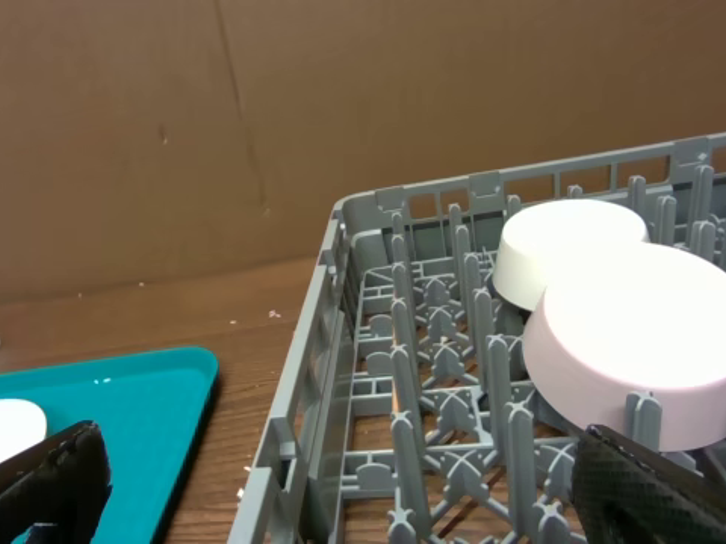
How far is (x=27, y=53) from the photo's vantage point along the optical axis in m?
0.544

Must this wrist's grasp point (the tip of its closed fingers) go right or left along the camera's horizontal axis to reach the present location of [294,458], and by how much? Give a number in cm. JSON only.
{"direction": "left", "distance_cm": 2.8}

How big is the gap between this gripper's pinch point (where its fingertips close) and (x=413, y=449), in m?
0.141

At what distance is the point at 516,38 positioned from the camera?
1.757 feet

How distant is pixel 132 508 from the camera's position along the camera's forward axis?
0.322 m

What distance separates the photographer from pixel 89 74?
1.820 feet

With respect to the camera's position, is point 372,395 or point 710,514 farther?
point 372,395

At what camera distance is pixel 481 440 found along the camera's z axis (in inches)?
12.13

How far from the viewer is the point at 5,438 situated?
1.285ft

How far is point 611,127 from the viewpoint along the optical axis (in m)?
0.577

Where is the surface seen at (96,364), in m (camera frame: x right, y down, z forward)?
(-0.263, 0.092, 0.468)

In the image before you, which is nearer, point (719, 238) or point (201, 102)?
point (719, 238)

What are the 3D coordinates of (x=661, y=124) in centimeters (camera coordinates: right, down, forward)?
(34.2, -16.9, 57.5)

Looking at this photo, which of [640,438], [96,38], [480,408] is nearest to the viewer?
[640,438]

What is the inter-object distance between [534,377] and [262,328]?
301 mm

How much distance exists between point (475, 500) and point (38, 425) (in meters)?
0.344

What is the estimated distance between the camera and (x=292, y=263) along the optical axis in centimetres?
64.6

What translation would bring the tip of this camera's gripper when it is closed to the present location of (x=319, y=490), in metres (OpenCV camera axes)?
(-0.018, 0.079, 0.159)

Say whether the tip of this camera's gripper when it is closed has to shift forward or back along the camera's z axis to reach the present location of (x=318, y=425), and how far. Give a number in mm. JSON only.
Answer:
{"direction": "forward", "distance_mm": 184}

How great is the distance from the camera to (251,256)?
660 mm

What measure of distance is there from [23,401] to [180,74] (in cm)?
38.0

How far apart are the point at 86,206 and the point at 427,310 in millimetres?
475

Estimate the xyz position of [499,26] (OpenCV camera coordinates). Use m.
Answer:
(0.146, -0.264, 0.530)

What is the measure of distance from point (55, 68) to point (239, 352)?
40.5cm

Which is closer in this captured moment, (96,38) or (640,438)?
(640,438)

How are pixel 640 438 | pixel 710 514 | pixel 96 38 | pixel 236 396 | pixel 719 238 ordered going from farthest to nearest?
pixel 96 38
pixel 719 238
pixel 236 396
pixel 640 438
pixel 710 514

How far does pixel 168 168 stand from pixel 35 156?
0.173 meters
